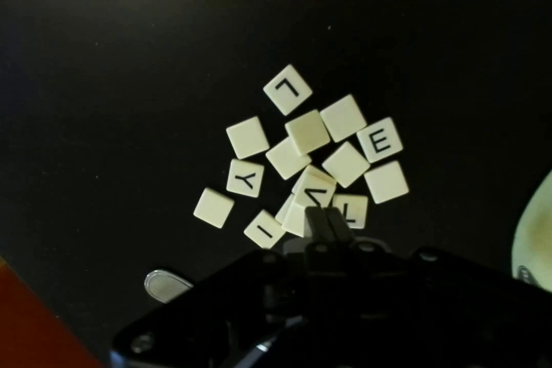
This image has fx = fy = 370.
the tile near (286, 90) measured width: 19 mm
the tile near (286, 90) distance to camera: 194 mm
